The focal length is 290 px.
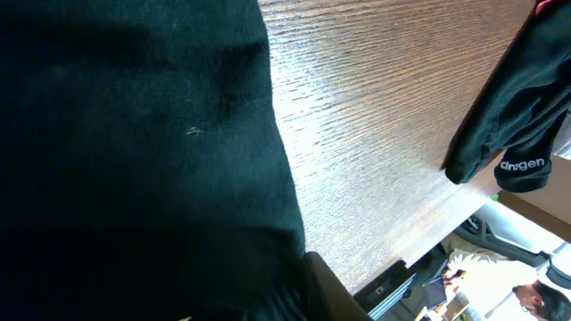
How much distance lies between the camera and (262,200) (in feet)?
0.326

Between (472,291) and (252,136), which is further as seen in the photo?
(472,291)

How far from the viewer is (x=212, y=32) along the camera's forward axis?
6.5cm

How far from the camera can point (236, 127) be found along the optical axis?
0.082 m

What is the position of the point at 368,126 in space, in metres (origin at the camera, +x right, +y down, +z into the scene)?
(0.039, -0.015, 0.131)

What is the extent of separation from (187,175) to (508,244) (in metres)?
2.001

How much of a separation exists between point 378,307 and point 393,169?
0.651 feet

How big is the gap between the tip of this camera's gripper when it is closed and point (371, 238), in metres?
0.142

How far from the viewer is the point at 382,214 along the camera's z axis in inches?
8.06

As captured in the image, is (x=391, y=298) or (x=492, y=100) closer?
(x=492, y=100)

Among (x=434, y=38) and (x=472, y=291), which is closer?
(x=434, y=38)

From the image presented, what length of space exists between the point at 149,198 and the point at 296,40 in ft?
0.199

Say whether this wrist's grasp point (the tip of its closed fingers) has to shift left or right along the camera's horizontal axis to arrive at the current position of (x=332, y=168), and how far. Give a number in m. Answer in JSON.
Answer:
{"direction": "right", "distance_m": 0.023}

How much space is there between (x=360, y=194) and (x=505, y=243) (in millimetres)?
1892

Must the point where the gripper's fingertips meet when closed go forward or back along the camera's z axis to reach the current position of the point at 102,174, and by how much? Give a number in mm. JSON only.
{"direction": "back", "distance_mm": 26}

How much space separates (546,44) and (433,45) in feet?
0.347

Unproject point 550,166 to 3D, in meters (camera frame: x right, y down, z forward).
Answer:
(0.251, 0.006, 0.270)

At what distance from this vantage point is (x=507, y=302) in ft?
5.670

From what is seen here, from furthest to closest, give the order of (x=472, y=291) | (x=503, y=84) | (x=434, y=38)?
(x=472, y=291) → (x=503, y=84) → (x=434, y=38)

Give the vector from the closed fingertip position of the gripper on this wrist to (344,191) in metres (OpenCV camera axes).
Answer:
(0.032, -0.018, 0.056)

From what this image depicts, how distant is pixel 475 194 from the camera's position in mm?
372

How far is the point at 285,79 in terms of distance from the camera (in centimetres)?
8.9

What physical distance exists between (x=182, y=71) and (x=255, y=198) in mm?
47

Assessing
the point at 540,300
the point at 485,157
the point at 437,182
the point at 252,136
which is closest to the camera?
the point at 252,136

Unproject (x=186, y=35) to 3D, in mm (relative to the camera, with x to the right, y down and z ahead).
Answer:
(-21, -27, 63)

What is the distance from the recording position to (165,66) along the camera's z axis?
64mm

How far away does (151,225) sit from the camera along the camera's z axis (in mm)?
82
